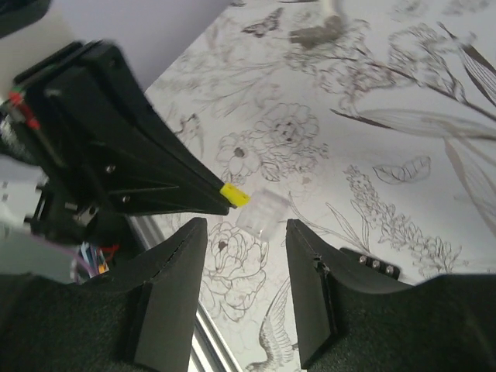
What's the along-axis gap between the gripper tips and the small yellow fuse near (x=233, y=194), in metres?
0.045 m
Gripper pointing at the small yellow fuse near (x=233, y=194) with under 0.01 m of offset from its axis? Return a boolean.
False
